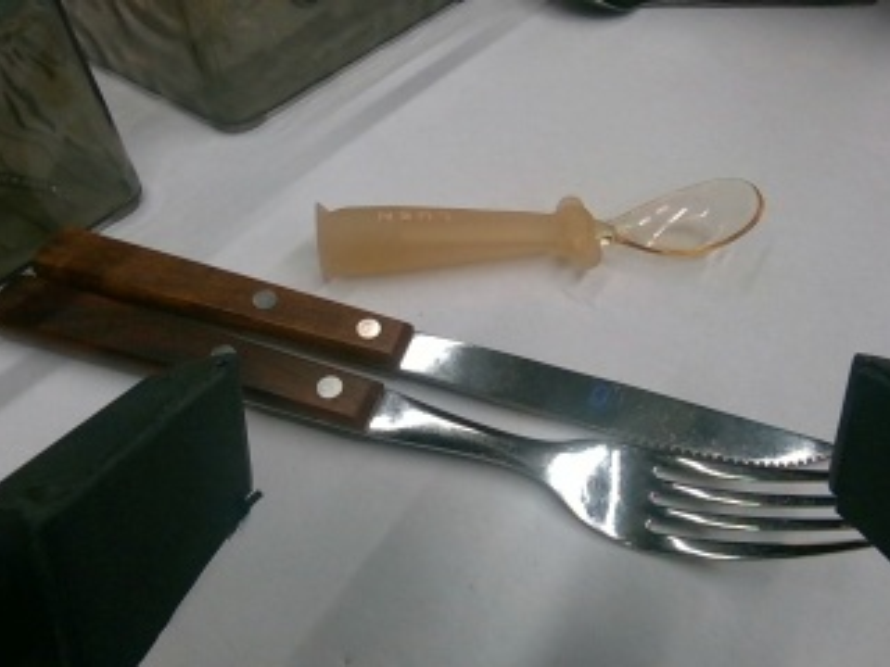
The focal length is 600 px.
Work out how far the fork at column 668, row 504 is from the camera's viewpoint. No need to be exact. around 5 inches
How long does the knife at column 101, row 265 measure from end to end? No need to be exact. around 8 inches
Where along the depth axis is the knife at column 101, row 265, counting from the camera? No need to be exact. around 6 inches
